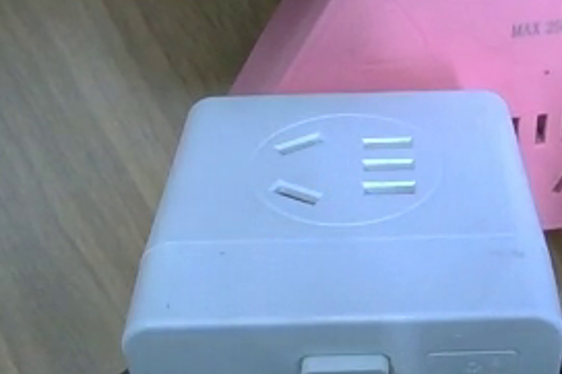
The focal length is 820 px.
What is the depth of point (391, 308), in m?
0.104
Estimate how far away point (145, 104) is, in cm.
20.6
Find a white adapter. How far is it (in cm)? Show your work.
Location: (348, 327)
Opposite edges: (124, 333), (561, 316)
Span in the image = √((561 - 124)² + (333 - 316)²) = 437 px
Actual span ≈ 5.6 cm
Distance = focal length · actual span / span in the image = 820 · 5.6 / 437 = 10.5 cm
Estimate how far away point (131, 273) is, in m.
0.209
